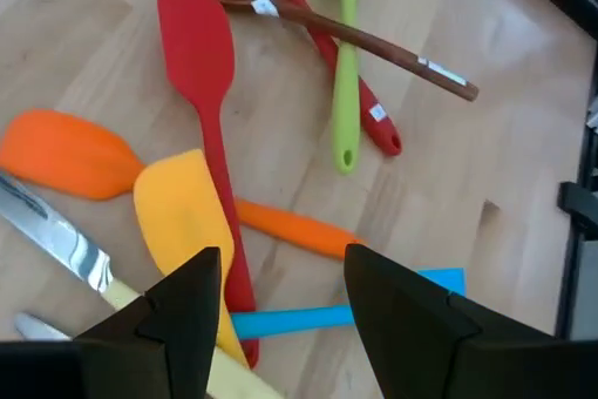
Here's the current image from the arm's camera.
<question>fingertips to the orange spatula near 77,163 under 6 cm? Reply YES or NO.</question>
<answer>NO</answer>
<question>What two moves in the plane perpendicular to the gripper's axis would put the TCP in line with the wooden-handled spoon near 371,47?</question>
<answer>7.0 cm right, 6.0 cm up</answer>
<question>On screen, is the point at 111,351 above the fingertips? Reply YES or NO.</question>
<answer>NO</answer>
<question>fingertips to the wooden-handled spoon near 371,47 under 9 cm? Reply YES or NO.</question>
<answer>NO</answer>
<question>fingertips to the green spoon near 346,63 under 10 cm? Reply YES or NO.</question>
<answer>NO</answer>
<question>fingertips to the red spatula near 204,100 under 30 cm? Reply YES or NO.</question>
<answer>YES</answer>
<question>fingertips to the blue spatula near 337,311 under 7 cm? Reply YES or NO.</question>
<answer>NO</answer>
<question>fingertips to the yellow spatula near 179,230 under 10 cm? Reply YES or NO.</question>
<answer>YES</answer>
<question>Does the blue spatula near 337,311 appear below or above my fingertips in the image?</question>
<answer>below</answer>
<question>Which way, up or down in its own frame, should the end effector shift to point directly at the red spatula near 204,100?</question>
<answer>up</answer>
